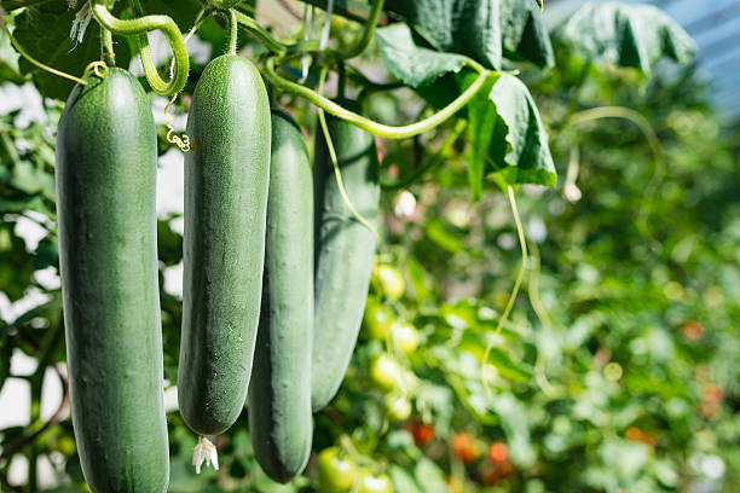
(1) If I'm looking through this camera, how far away is the large green leaf seen at (x=486, y=112), in metres?
Solution: Relative to the camera, the large green leaf seen at (x=486, y=112) sits at a depth of 0.629 m.
(2) Is the breadth of the large green leaf seen at (x=486, y=112) smaller than 0.062 m?
Solution: no
(3) Can I get the width of the hanging cucumber seen at (x=221, y=239), in metres?
Solution: To fit around the hanging cucumber seen at (x=221, y=239), the fingers should spread 0.039 m.
